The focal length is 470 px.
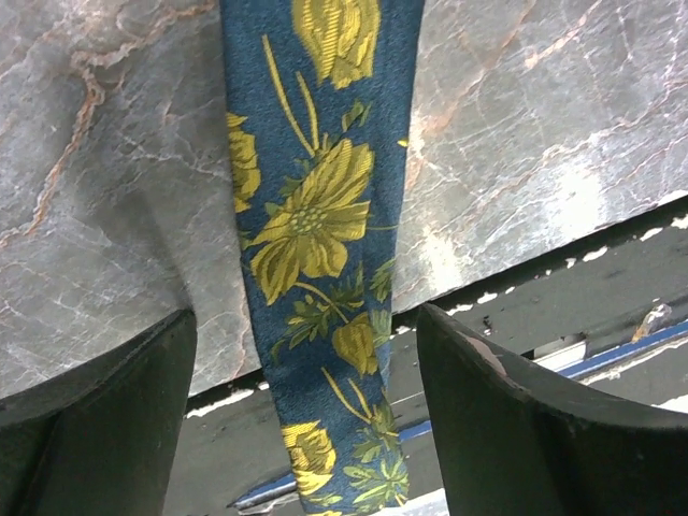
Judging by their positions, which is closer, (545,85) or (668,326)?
(545,85)

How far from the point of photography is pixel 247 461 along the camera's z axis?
0.19m

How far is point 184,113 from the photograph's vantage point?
11.2 centimetres

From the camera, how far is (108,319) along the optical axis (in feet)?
0.46

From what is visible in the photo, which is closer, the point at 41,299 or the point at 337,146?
the point at 337,146

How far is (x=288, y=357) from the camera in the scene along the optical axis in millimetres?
128

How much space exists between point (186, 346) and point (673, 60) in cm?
16.2

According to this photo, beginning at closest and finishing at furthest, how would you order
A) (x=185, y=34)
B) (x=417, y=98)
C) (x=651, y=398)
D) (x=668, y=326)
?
1. (x=185, y=34)
2. (x=417, y=98)
3. (x=668, y=326)
4. (x=651, y=398)

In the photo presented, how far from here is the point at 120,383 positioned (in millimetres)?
87

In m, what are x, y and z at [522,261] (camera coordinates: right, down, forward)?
(0.062, 0.001, 0.168)

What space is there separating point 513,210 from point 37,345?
0.520 feet

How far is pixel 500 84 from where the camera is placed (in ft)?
0.42

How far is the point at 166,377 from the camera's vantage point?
0.11 meters

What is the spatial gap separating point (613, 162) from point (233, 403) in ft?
0.51

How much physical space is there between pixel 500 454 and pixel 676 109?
0.12 metres

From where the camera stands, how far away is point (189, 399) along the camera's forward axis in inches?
6.67

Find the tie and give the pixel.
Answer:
[313,216]

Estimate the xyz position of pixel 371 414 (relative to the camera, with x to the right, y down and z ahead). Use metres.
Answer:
(0.008, 0.047, 0.141)
